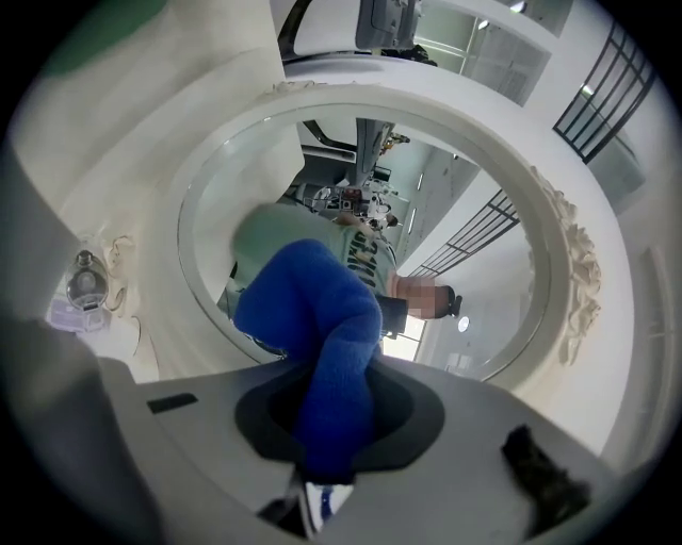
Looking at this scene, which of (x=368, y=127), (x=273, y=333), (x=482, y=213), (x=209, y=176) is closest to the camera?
(x=273, y=333)

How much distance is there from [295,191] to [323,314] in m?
1.493

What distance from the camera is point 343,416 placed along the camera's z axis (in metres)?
0.063

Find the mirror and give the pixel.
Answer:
(469, 202)

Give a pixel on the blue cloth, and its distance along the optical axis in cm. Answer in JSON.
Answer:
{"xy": [319, 342], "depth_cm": 10.0}

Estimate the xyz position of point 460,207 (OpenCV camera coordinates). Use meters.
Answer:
(2.027, -1.154, 2.317)

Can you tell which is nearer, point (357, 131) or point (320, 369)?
point (320, 369)

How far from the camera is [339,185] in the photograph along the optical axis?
1030 mm

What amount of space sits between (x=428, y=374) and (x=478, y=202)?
3202 millimetres

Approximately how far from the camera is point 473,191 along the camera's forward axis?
6.377 ft

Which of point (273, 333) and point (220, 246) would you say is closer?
point (273, 333)

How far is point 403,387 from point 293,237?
0.613 meters

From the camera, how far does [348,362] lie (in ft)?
0.258

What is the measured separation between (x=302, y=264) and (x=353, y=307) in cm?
4.4

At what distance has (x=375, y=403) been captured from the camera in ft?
0.236

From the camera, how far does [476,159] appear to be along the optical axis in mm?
218

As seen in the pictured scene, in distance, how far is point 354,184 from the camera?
0.976 metres

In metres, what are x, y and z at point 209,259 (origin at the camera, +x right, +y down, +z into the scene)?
(-0.469, -0.050, 0.468)

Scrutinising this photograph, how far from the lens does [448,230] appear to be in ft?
9.510
